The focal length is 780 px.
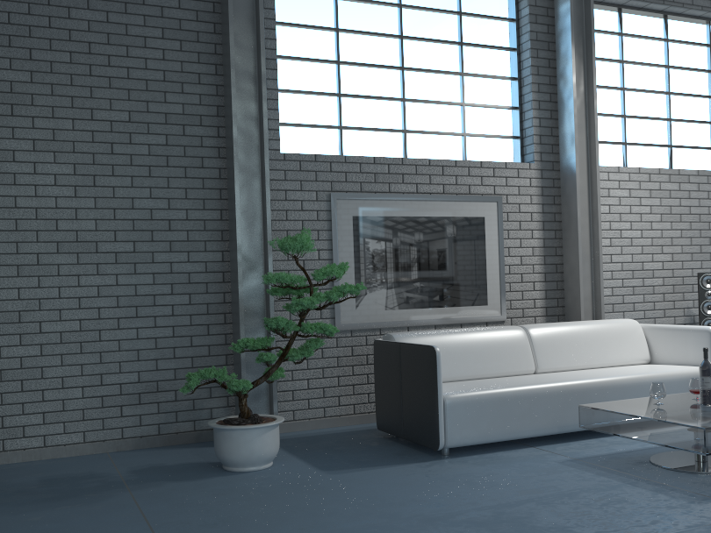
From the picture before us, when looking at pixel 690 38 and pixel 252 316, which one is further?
pixel 690 38

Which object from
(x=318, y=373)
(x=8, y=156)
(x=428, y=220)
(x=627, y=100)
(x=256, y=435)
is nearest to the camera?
(x=256, y=435)

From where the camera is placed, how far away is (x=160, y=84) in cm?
529

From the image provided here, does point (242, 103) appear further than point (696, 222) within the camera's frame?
No

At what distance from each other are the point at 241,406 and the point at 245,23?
8.50 feet

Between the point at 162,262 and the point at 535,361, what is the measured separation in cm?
266

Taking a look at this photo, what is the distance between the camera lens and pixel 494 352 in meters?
5.31

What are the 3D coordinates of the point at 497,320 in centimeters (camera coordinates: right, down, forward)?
(114, 44, 624)

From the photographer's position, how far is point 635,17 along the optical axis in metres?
7.22

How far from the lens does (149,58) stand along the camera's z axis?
527cm

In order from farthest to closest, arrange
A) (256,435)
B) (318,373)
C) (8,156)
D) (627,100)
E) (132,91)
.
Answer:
(627,100)
(318,373)
(132,91)
(8,156)
(256,435)

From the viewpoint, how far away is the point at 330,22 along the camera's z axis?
19.7 feet

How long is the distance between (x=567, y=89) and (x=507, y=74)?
0.55 meters

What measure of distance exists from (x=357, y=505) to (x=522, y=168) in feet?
12.1

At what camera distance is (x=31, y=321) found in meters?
4.91

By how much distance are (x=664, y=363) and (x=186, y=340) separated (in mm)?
3471

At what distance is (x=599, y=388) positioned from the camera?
16.1ft

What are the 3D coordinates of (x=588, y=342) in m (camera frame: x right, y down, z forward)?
(1.70, 0.55, 5.64)

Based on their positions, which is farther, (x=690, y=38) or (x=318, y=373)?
(x=690, y=38)

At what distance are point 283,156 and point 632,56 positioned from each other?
3.63 m

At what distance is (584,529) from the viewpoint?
3.10 m

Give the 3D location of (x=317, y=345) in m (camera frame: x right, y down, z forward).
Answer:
(-0.22, 0.46, 4.45)

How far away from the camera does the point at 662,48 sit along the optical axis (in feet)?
24.1
